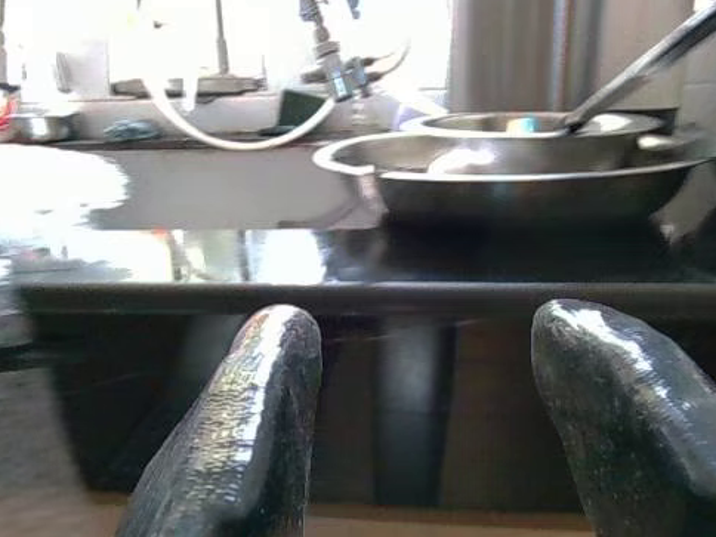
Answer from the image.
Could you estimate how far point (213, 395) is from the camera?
~2.7 in.
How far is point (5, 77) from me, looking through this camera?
~21.7 in.
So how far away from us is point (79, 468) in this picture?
~9.9 in.
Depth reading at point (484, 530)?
~10.4 in.
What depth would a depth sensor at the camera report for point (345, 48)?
~21.2 in.
